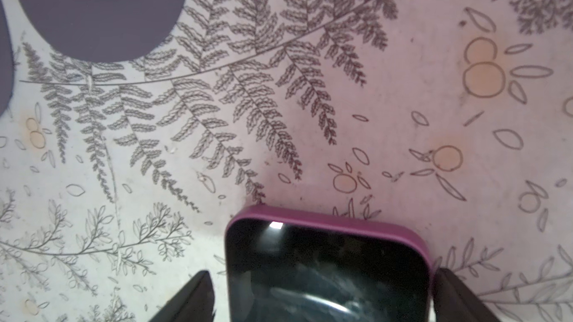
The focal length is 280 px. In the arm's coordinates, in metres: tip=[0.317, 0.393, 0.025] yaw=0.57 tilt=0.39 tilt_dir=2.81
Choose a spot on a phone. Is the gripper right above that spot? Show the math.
Phone: pixel (329, 278)
Going straight down, the gripper lands at: (321, 285)
Error right in the picture ≈ 0.003 m
Error up in the picture ≈ 0.003 m
Picture right, in the arm's axes = (cos(yaw), sin(yaw)) = (cos(0.57), sin(0.57)) = (0.842, 0.540)
Picture up, in the arm's axes = (-sin(yaw), cos(yaw)) = (-0.540, 0.842)
Move = error right × picture right + error up × picture up = 0.003 × (0.842, 0.540) + 0.003 × (-0.540, 0.842) = (0.001, 0.004) m
Target = tip + move = (0.317, 0.393) + (0.001, 0.004) = (0.318, 0.397) m
Distance to move = √(0.001² + 0.004²) = 0.004 m
Lined up (within 0.02 m)? 0.004 < 0.02, so yes
